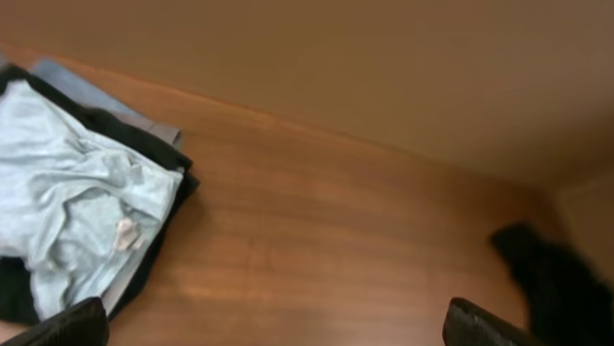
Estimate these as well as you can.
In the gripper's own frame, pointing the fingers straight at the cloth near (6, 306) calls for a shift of 10.6in left and 7.1in down.
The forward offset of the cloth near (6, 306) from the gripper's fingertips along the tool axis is 7.3in.
